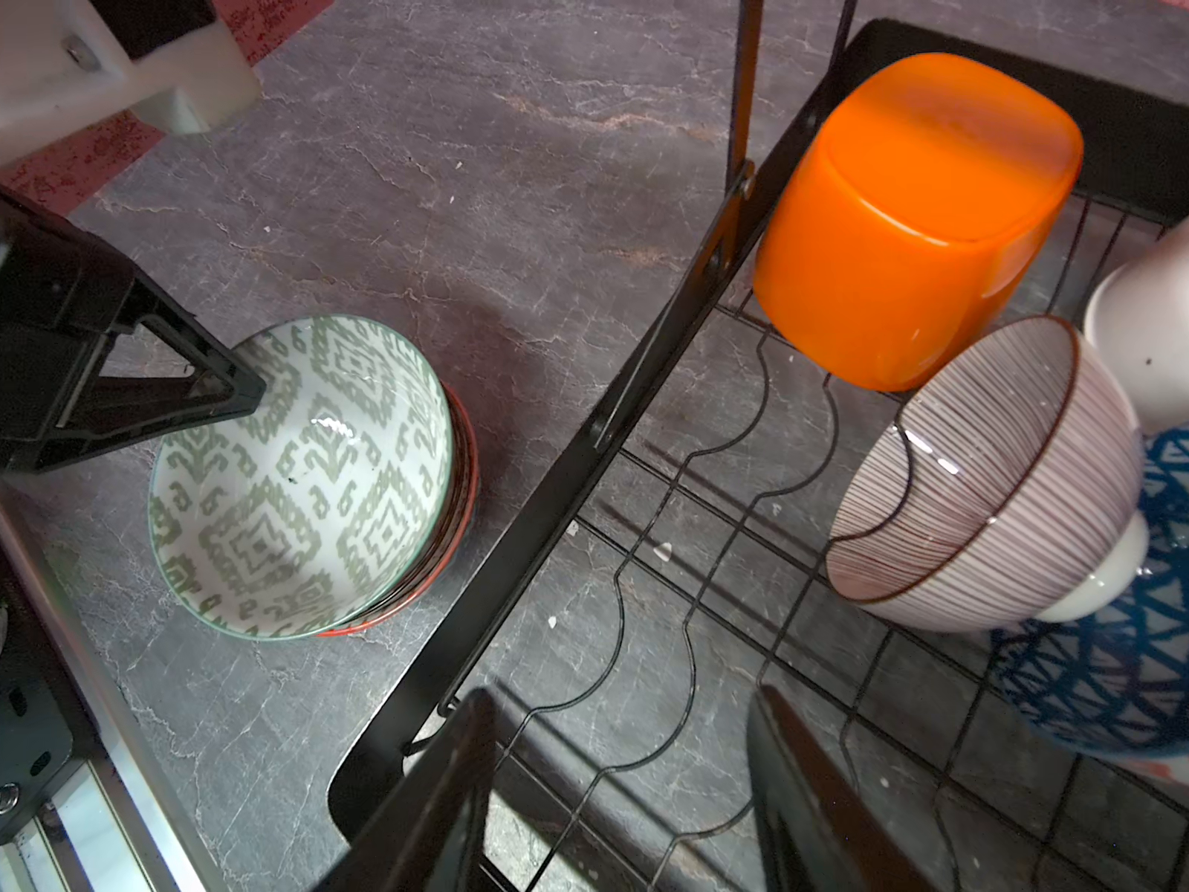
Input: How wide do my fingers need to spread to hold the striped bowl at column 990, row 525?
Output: 10.5 cm
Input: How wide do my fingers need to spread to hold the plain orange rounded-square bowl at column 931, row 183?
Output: 9.2 cm
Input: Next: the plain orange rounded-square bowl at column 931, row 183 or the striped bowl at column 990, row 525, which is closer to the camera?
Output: the striped bowl
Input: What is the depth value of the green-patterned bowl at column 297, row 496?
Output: 23.0 cm
